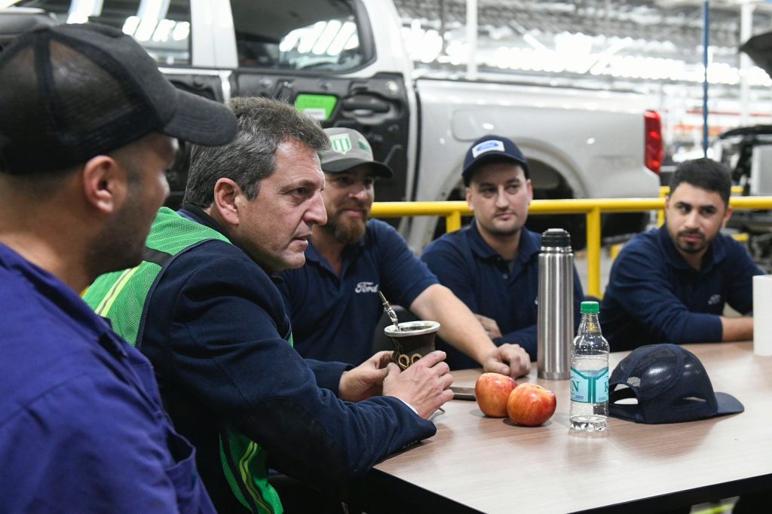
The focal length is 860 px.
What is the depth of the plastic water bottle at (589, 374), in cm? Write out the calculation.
Endpoints: (590, 301), (588, 431)
True span ≈ 28.6 cm
Apparent span = sqrt((590 - 588)^2 + (431 - 301)^2) = 130 px
Distance from the camera = focal length * true span / apparent span = 860 * 28.6 / 130 = 189.2 cm
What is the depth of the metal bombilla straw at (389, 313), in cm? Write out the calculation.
Endpoints: (378, 291), (400, 330)
True span ≈ 10.6 cm
Apparent span = sqrt((400 - 378)^2 + (330 - 291)^2) = 45 px
Distance from the camera = focal length * true span / apparent span = 860 * 10.6 / 45 = 202.6 cm
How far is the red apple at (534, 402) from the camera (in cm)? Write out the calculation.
Endpoints: (506, 404), (556, 404)
True span ≈ 11.0 cm
Apparent span = 556 - 506 = 50 px
Distance from the camera = focal length * true span / apparent span = 860 * 11.0 / 50 = 189.2 cm
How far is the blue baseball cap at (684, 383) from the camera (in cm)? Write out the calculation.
Endpoints: (608, 406), (743, 406)
True span ≈ 30.7 cm
Apparent span = 743 - 608 = 135 px
Distance from the camera = focal length * true span / apparent span = 860 * 30.7 / 135 = 195.6 cm
